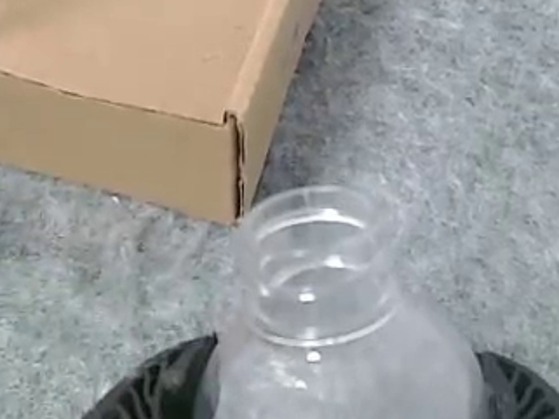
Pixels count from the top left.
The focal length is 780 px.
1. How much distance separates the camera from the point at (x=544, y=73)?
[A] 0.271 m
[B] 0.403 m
A
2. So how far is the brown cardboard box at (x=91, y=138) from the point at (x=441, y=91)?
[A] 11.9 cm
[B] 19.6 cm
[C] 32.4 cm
A
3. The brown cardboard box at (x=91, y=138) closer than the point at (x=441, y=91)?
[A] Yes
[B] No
A
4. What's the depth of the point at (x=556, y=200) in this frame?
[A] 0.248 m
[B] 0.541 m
A
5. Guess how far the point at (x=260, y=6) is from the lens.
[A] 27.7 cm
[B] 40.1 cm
A
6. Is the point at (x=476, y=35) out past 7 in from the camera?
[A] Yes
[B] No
A
